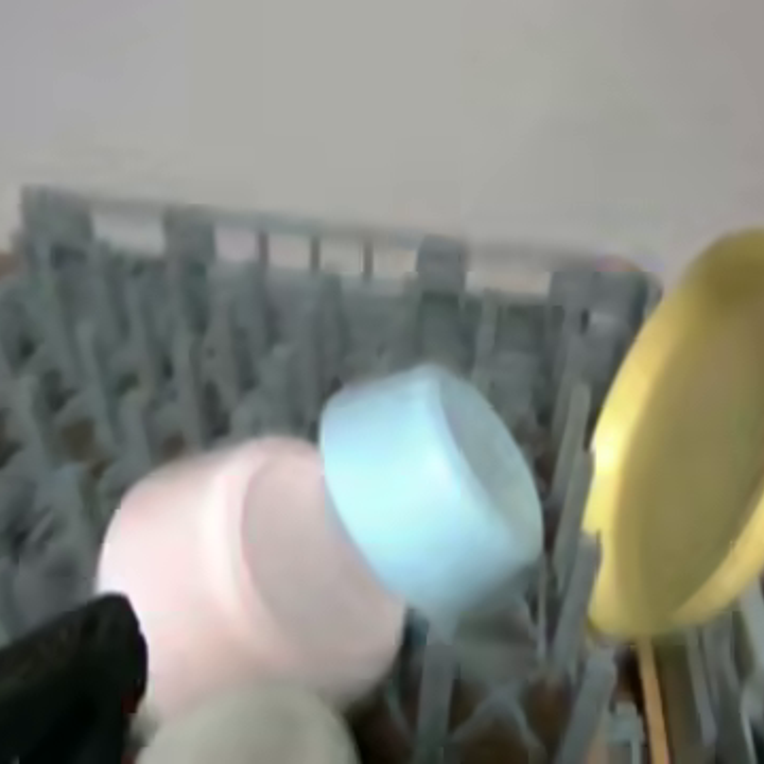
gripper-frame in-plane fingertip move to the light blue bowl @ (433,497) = left 1.1 centimetres; down 7.9 centimetres
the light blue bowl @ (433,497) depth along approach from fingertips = 14.1 centimetres
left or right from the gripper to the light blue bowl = left
